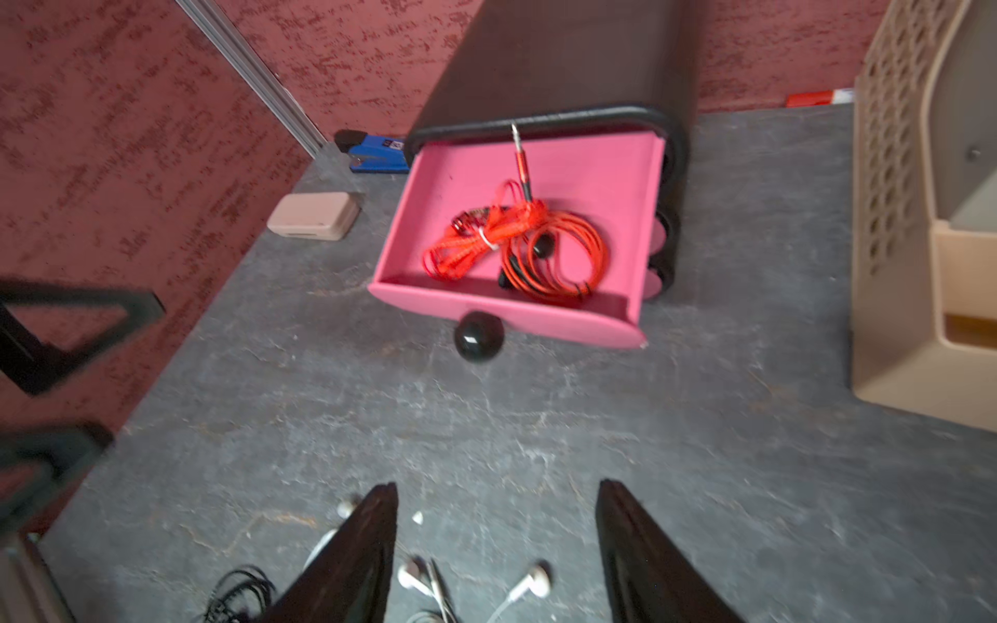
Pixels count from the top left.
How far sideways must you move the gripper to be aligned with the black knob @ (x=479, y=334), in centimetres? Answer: 0.8 left
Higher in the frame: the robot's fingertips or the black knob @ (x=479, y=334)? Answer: the black knob @ (x=479, y=334)
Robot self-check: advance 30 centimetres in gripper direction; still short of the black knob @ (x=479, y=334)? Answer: no
